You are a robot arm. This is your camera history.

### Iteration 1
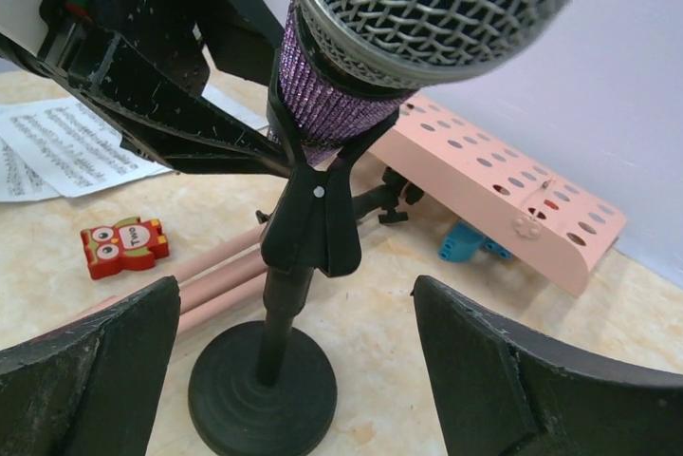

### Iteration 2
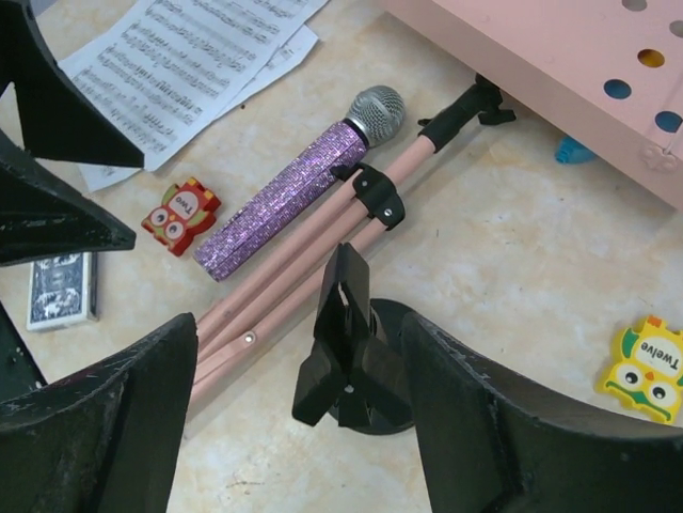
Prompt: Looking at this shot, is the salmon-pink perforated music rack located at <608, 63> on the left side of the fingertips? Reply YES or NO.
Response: NO

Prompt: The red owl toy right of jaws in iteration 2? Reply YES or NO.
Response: NO

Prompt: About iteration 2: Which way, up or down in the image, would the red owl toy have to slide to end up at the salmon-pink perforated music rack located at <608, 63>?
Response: up

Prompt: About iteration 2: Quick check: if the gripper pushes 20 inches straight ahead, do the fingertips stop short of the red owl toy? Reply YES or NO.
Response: NO

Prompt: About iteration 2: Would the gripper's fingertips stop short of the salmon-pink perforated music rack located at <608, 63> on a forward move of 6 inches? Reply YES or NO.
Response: YES

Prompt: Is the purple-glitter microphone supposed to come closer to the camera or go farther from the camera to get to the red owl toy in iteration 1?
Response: farther

